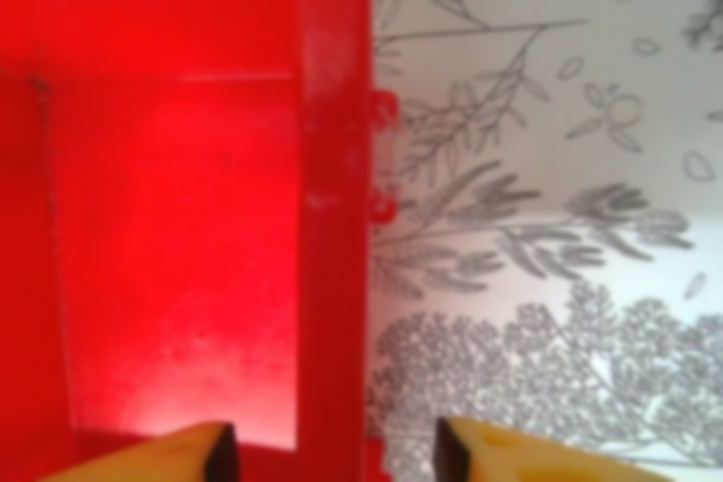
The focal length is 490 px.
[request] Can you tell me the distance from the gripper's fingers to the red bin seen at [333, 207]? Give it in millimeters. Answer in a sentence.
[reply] Distance is 51 mm.
